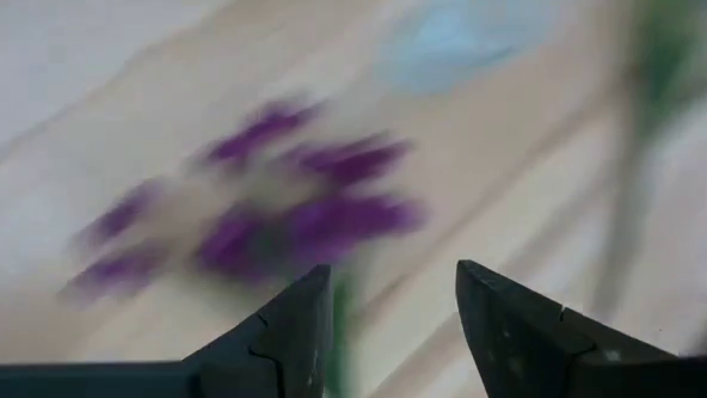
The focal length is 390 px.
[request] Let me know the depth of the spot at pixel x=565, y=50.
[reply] 286 mm
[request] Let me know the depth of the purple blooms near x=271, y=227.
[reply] 231 mm
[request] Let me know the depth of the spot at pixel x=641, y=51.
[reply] 306 mm
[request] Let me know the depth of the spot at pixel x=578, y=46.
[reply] 289 mm
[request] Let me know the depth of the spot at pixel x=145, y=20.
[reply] 209 mm
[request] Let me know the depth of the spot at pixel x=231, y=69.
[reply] 222 mm
